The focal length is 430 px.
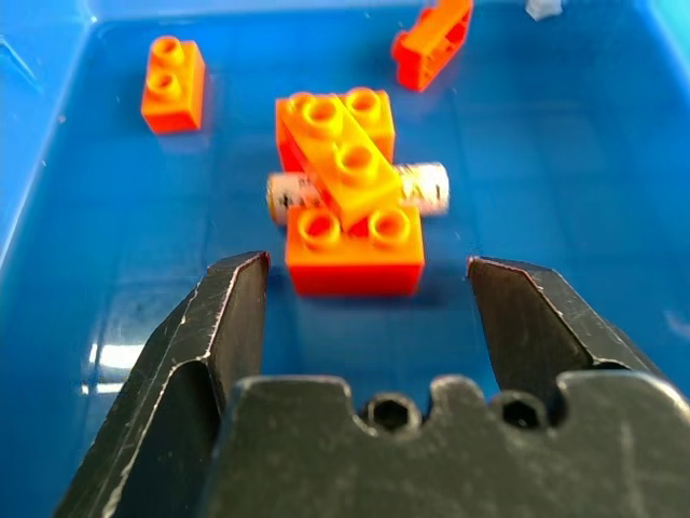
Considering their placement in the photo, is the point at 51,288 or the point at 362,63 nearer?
the point at 51,288

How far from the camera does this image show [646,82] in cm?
14.5

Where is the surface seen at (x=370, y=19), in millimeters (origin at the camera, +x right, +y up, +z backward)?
(12, 95, -168)

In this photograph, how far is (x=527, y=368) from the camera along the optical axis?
79 millimetres

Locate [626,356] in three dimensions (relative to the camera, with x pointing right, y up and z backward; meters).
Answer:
(0.042, -0.014, -0.061)

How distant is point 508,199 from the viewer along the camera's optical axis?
0.431 feet

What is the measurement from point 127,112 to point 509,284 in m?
0.142

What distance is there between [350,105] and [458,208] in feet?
0.152

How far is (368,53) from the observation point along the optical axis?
161 mm

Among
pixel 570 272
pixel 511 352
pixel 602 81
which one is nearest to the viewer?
pixel 511 352

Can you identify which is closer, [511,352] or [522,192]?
[511,352]

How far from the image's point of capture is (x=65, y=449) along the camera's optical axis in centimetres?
10.4

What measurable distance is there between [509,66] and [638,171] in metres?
0.058

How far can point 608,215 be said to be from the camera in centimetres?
12.7

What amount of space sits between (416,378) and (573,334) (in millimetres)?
50

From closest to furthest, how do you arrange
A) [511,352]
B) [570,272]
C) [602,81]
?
[511,352]
[570,272]
[602,81]

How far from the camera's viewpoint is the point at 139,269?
0.412ft

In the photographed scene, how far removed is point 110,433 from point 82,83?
15.3cm

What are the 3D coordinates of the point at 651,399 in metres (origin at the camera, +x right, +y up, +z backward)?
(0.040, -0.018, -0.054)

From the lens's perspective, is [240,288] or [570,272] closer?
[240,288]

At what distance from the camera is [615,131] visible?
0.458 ft

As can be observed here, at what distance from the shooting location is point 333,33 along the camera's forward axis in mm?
166
